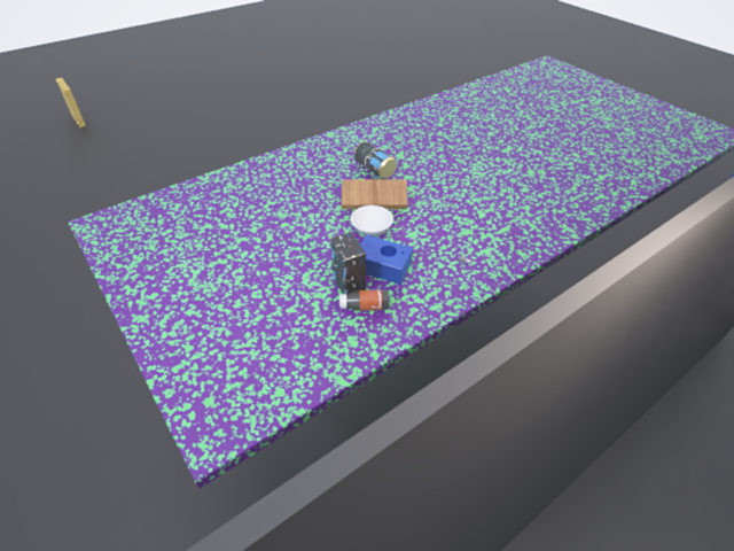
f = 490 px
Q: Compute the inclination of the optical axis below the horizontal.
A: 45°
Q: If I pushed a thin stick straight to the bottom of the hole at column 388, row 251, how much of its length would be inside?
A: 26 millimetres
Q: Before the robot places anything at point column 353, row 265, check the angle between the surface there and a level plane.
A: 90°
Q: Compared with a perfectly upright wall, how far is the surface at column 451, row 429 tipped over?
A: 0°
